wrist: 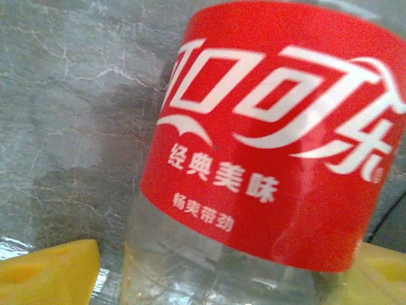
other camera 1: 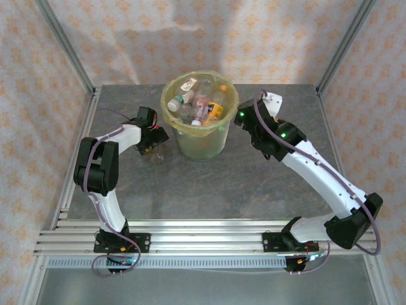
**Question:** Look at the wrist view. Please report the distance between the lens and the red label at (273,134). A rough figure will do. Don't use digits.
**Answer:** Fifty-two millimetres

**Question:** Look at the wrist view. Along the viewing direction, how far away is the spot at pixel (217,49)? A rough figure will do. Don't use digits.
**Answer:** Fifty-nine millimetres

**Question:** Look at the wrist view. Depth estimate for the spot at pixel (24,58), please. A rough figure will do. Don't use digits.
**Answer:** Eighty-three millimetres

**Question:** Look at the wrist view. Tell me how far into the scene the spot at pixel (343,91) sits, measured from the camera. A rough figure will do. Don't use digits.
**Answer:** Fifty millimetres

